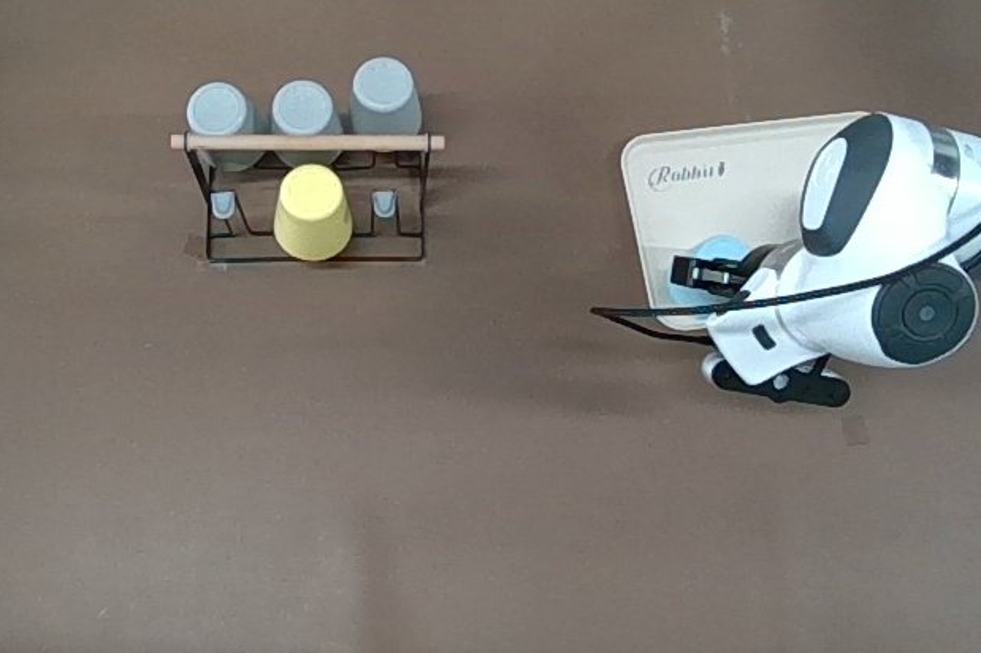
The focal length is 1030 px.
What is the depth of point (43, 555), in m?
1.01
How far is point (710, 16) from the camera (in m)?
1.20
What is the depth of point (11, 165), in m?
1.14
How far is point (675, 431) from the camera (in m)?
1.05
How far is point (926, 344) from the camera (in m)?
0.67
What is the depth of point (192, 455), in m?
1.04
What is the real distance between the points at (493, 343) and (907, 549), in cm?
44.5
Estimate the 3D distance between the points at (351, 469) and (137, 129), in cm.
44.4
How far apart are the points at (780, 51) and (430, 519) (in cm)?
65.9
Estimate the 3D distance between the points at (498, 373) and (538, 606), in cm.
22.8
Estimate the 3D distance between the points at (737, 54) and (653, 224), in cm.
23.3
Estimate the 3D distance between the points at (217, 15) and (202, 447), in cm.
49.8
